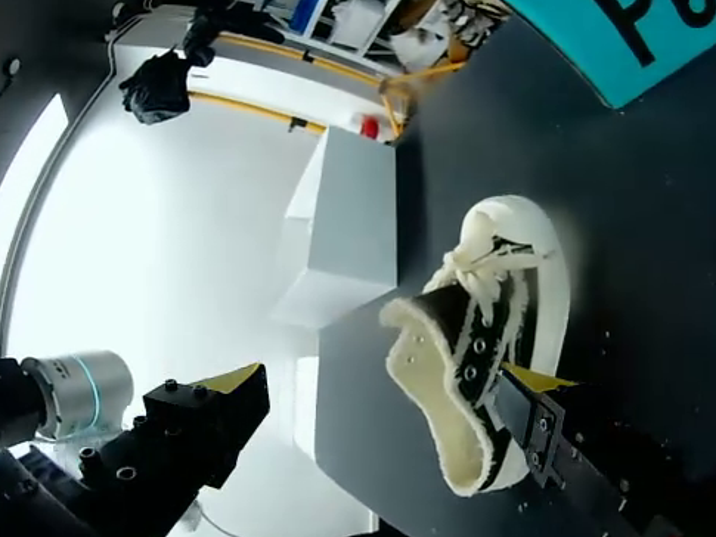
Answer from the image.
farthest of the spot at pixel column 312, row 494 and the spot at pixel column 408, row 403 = the spot at pixel column 312, row 494
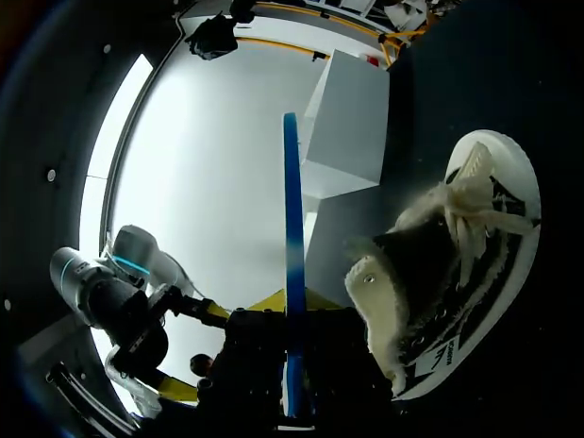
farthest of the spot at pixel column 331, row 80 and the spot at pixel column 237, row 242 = the spot at pixel column 237, row 242
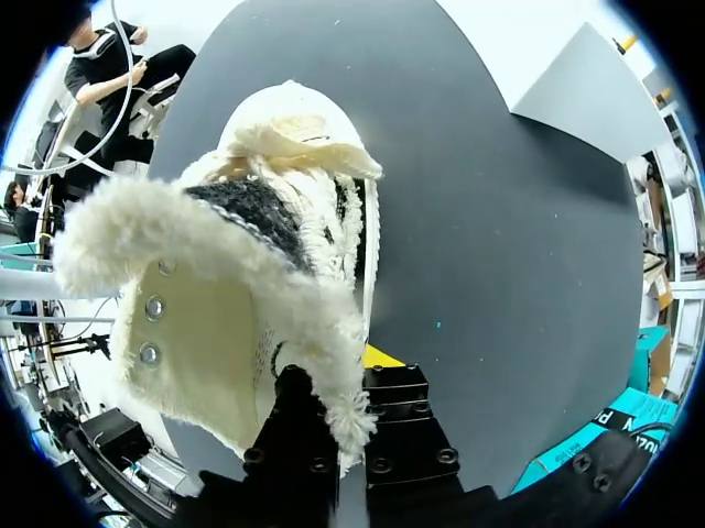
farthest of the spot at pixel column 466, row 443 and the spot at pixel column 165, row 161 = the spot at pixel column 165, row 161
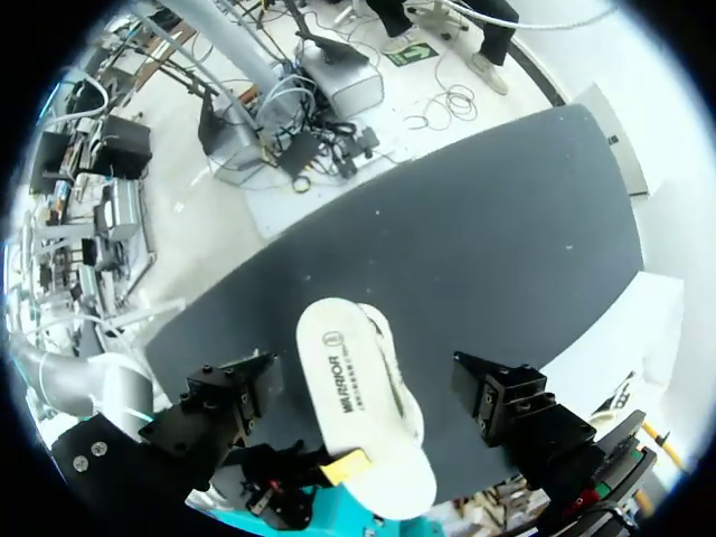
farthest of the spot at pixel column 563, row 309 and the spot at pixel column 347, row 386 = the spot at pixel column 563, row 309
